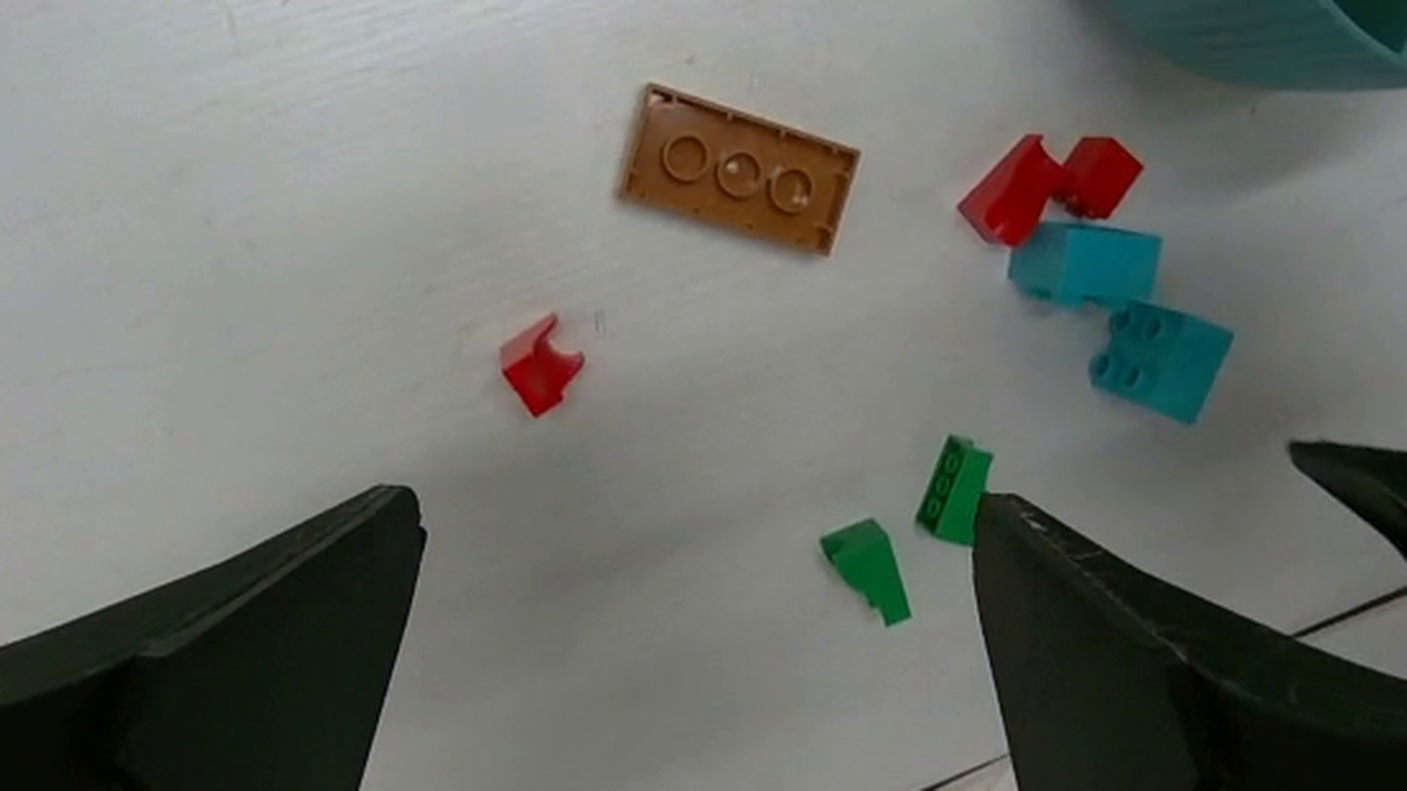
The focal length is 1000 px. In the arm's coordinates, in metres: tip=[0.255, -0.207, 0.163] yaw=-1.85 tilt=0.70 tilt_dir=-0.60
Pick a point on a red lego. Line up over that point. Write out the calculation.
Red lego: pixel (538, 372)
Spot straight below the gripper: (578, 343)
Offset right in the picture ≈ -0.014 m
Offset up in the picture ≈ -0.003 m
Picture right, in the arm's axes = (cos(yaw), sin(yaw)) = (cos(-1.85), sin(-1.85)) = (-0.276, -0.961)
Picture up, in the arm's axes = (-sin(yaw), cos(yaw)) = (0.961, -0.276)
Move = offset right × picture right + offset up × picture up = -0.014 × (-0.276, -0.961) + (-0.003) × (0.961, -0.276) = (0.001, 0.014) m
New position = tip + move = (0.255, -0.207) + (0.001, 0.014) = (0.256, -0.193) m
Length of the move = √(0.001² + 0.014²) = 0.014 m
Already lined up (within 0.02 m)? 0.014 < 0.02, so yes
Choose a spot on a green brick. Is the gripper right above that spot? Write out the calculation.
Green brick: pixel (945, 512)
Spot straight below the gripper: (578, 343)
Offset right in the picture ≈ 0.114 m
Offset up in the picture ≈ -0.058 m
Picture right, in the arm's axes = (cos(yaw), sin(yaw)) = (cos(-1.85), sin(-1.85)) = (-0.276, -0.961)
Picture up, in the arm's axes = (-sin(yaw), cos(yaw)) = (0.961, -0.276)
Move = offset right × picture right + offset up × picture up = 0.114 × (-0.276, -0.961) + (-0.058) × (0.961, -0.276) = (-0.087, -0.094) m
New position = tip + move = (0.255, -0.207) + (-0.087, -0.094) = (0.168, -0.301) m
Length of the move = √((-0.087)² + (-0.094)²) = 0.128 m
Lined up (within 0.02 m)? 0.128 ≥ 0.02, so no
